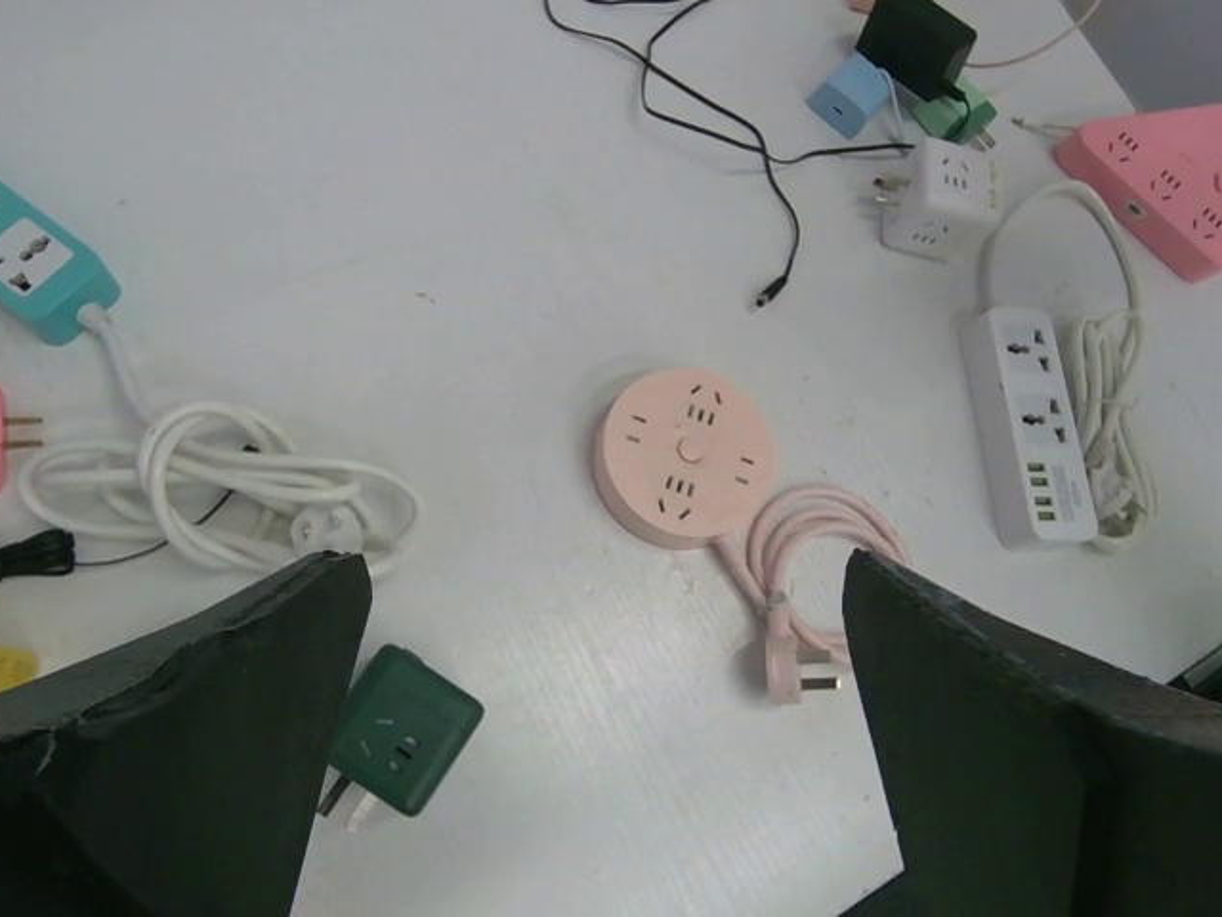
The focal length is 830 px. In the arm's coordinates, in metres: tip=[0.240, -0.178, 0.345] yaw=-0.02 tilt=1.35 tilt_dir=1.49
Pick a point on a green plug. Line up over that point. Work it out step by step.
Green plug: pixel (415, 715)
Where the gripper would land: (463, 753)
Gap right in the picture ≈ -0.023 m
Gap up in the picture ≈ 0.016 m
Picture right, in the arm's axes = (cos(yaw), sin(yaw)) = (cos(-0.02), sin(-0.02)) = (1.000, -0.020)
Picture up, in the arm's axes = (-sin(yaw), cos(yaw)) = (0.020, 1.000)
Move = gap right × picture right + gap up × picture up = -0.023 × (1.000, -0.020) + 0.016 × (0.020, 1.000) = (-0.023, 0.016) m
Goal = tip + move = (0.240, -0.178) + (-0.023, 0.016) = (0.217, -0.162) m
Length of the move = √((-0.023)² + 0.016²) = 0.028 m
Lined up before the move (within 0.02 m)? 0.028 ≥ 0.02, so no
